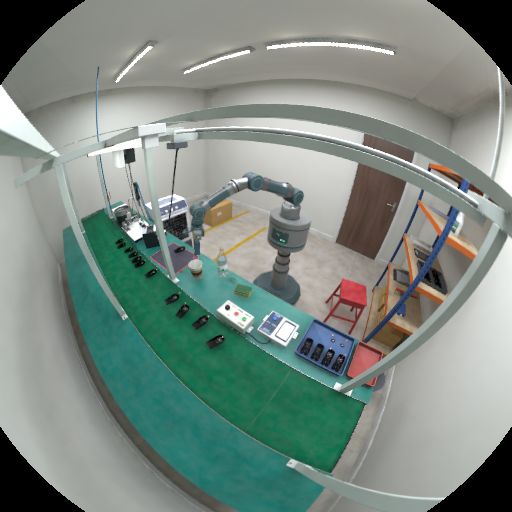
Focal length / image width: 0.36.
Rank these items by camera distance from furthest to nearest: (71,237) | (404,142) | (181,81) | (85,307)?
(181,81) → (71,237) → (85,307) → (404,142)

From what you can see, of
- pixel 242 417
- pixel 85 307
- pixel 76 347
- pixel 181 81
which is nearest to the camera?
pixel 242 417

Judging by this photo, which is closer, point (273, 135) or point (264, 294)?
point (273, 135)

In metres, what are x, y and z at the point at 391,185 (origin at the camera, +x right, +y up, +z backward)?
(1.974, 1.027, -2.059)

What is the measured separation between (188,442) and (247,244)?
101.87 inches

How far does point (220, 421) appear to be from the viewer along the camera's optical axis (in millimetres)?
532

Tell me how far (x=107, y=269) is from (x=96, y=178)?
7.336 ft

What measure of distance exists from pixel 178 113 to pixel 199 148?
1.016 meters

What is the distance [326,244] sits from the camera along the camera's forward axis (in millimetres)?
3030

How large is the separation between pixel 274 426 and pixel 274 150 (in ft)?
11.486

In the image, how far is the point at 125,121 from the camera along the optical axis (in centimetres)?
199.7

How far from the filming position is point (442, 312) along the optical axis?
26.0 centimetres

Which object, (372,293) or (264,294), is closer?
(264,294)

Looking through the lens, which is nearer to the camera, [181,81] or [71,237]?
[71,237]

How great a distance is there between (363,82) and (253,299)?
9.801 feet

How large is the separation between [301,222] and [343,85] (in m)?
2.423

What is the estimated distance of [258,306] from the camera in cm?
104.1

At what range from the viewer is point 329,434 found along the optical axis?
19.10 inches

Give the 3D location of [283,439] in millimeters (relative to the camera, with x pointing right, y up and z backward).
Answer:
(112, -748, -485)

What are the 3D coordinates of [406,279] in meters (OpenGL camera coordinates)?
(1.733, -0.271, -1.631)

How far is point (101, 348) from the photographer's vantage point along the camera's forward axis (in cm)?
66.9

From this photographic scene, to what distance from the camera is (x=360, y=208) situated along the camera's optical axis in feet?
8.326

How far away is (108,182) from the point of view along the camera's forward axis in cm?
231.7
